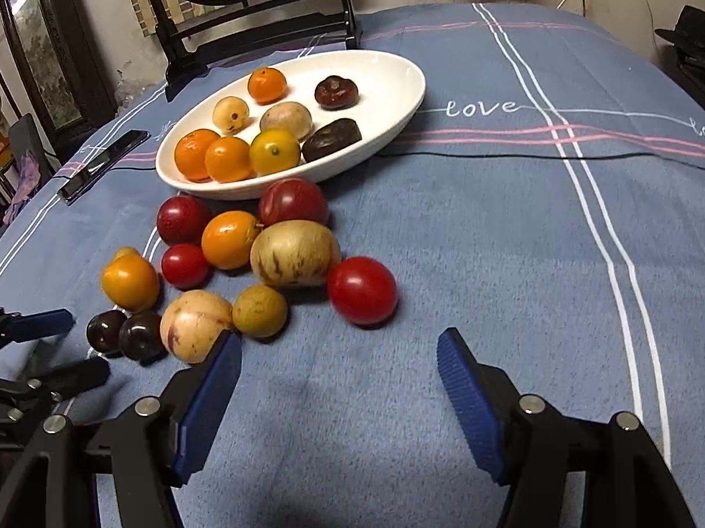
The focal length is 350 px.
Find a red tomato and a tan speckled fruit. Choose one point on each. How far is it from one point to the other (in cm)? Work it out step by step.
Red tomato: pixel (361, 285), depth: about 15.3 cm
Tan speckled fruit: pixel (197, 316), depth: about 15.6 cm
Difference in the image plane: about 7.9 cm
Depth difference = 15.6 - 15.3 = 0.3 cm
Total distance = sqrt(difference in the image plane^2 + depth difference^2) = sqrt(7.9^2 + 0.3^2) = 7.9 cm
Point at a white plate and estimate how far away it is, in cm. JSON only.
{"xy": [392, 85], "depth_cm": 31.1}
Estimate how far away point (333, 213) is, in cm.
22.4
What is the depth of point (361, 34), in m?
0.515
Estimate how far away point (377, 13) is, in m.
0.607
